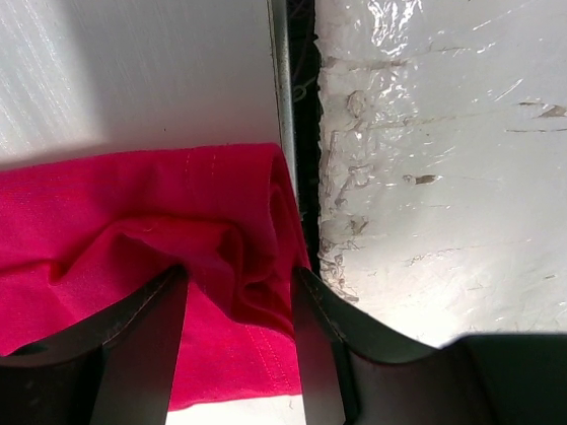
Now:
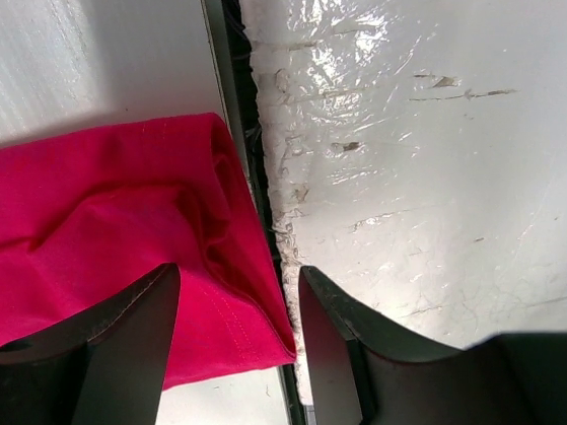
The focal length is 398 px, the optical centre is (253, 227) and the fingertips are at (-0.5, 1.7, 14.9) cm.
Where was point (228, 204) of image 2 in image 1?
[277, 239]
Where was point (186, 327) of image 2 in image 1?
[216, 352]
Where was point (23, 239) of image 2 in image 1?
[43, 262]
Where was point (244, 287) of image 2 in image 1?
[283, 319]
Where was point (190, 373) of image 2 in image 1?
[216, 397]
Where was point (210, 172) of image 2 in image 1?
[264, 208]
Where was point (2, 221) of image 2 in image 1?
[19, 243]
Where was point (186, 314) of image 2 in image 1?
[218, 341]
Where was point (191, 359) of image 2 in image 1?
[218, 382]
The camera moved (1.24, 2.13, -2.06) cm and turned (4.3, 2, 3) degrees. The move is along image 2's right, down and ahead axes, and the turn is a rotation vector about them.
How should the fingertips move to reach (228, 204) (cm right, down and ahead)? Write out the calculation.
Match in image 1: (277, 239)
Lens distortion: small
Corrected for the turn = (277, 239) rotated by (-4.3, -2, -3) degrees = (265, 268)
Disparity in y = 268 − 204 = 64 px
Pixels from centre = 268 − 227 = 41 px
Depth = (focal length × move down − pixels from centre × move ahead) ÷ disparity = (398 × 2.13 − 41 × (-2.06)) ÷ 64 = (847.74 − (-84.46)) ÷ 64 = 932.2 ÷ 64 = 14.6 cm
Right of the camera = (x − centre x) × depth ÷ focal length = (228 − 253) × 14.6 ÷ 398 = -0.9 cm
Down from the camera = (y − centre y) × depth ÷ focal length = (204 − 227) × 14.6 ÷ 398 = -0.8 cm
From the fingertips = (right, down, depth) − fingertips = (-0.9, -0.8, 14.6) − (-0.5, 1.7, 14.9) = (-0.4, -2.5, -0.3) cm
Is that point where the fingertips would close? no
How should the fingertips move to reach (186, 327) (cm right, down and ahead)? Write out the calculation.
Match in image 1: (216, 352)
Lens distortion: small
Corrected for the turn = (216, 352) rotated by (-4.3, -2, -3) degrees = (208, 388)
Disparity in y = 388 − 327 = 61 px
Pixels from centre = 388 − 227 = 161 px
Depth = (focal length × move down − pixels from centre × move ahead) ÷ disparity = (398 × 2.13 − 161 × (-2.06)) ÷ 61 = (847.74 − (-331.66)) ÷ 61 = 1179.4 ÷ 61 = 19.3 cm
Right of the camera = (x − centre x) × depth ÷ focal length = (186 − 253) × 19.3 ÷ 398 = -3.2 cm
Down from the camera = (y − centre y) × depth ÷ focal length = (327 − 227) × 19.3 ÷ 398 = 4.8 cm
From the fingertips = (right, down, depth) − fingertips = (-3.2, 4.8, 19.3) − (-0.5, 1.7, 14.9) = (-2.7, 3.1, 4.4) cm
Is that point where the fingertips would close? no
